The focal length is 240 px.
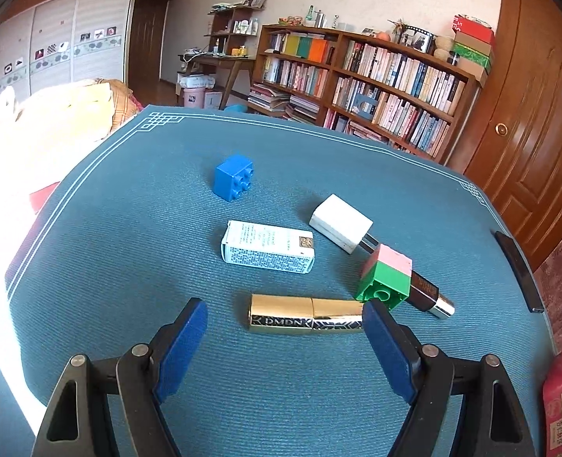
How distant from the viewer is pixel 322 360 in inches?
5.40

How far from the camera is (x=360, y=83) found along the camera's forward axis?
118.9cm

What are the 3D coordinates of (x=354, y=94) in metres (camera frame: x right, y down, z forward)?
(0.445, -0.821, 1.248)

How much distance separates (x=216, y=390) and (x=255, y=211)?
0.507ft

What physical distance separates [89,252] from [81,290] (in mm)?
37

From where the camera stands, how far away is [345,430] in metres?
0.10

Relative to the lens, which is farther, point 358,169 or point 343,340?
point 358,169

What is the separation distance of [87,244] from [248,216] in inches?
5.96

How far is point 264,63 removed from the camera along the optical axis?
1.66 m

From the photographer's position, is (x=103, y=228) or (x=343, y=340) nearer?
(x=343, y=340)

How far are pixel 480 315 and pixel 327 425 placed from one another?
0.671ft

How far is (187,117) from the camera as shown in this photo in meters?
0.36

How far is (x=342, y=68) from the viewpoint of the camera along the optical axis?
122.8 centimetres

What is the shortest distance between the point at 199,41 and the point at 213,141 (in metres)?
3.41

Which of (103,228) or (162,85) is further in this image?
(162,85)

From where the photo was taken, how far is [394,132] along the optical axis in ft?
3.81

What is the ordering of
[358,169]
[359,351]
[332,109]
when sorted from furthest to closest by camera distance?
[332,109] > [358,169] > [359,351]

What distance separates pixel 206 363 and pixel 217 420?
36mm

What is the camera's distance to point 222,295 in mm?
157

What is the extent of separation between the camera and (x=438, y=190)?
14.00 inches

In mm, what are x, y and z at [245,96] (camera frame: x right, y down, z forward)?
(-323, -1214, 1952)

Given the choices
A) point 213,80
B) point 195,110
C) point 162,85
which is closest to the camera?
point 195,110

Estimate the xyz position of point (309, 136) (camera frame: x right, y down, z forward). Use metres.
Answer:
(0.047, -0.155, 0.380)
